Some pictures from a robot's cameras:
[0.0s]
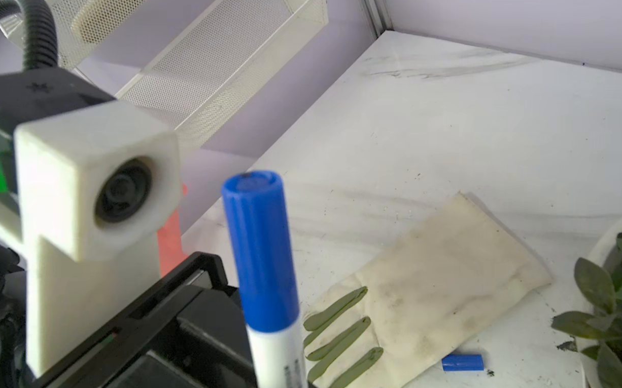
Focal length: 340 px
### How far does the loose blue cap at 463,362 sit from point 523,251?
About 118 millimeters.

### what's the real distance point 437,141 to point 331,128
About 192 millimeters.

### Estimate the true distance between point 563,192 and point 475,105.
About 169 millimeters.

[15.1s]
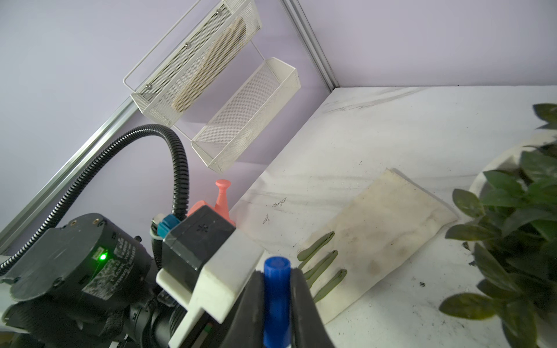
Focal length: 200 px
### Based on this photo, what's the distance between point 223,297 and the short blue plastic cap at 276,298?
About 29 millimeters.

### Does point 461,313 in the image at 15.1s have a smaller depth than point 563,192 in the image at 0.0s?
Yes.

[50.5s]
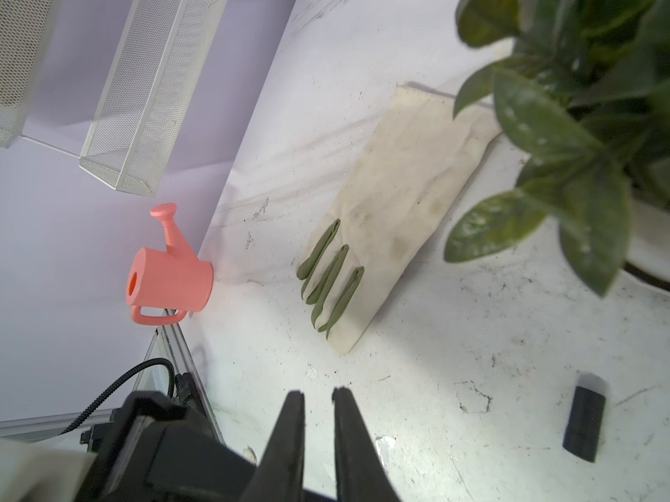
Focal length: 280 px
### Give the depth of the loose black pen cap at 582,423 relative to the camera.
About 171 millimeters.

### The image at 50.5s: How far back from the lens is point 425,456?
About 228 millimeters.

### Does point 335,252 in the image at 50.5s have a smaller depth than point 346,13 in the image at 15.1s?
Yes.

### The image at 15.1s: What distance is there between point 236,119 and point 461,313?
About 572 millimeters.

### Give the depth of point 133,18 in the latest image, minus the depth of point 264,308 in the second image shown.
333 millimeters.

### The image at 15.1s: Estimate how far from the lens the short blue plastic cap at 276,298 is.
About 79 millimeters.

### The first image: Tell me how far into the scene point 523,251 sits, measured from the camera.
About 333 millimeters.

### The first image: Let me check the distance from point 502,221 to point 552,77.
About 205 millimeters.

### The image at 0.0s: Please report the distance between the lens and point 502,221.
About 369 millimeters.

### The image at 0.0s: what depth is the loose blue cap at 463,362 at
About 300 millimeters.

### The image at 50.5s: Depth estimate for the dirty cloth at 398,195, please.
About 277 millimeters.

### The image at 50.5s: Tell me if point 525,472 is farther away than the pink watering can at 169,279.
No.

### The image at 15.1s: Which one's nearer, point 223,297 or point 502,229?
Point 223,297.

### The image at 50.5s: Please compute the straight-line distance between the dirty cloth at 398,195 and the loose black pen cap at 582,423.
About 194 millimeters.

